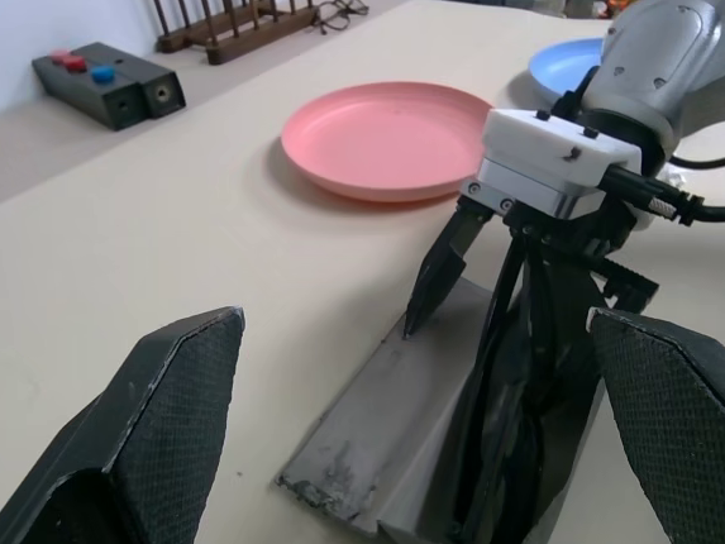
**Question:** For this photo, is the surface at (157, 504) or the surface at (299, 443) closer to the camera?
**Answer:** the surface at (157, 504)

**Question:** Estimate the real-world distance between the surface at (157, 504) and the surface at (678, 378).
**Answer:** 7.5 cm

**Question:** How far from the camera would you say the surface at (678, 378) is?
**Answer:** 7.1 cm

